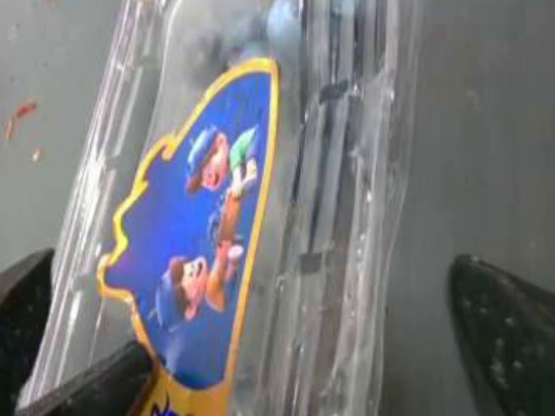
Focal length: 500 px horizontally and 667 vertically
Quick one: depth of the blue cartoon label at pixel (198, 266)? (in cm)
Its depth is about 14.3 cm.

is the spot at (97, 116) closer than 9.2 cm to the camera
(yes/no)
no

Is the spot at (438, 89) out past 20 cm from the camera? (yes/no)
no

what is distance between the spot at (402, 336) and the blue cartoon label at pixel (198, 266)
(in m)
Just about 0.057 m.

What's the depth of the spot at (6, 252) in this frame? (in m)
About 0.220 m.

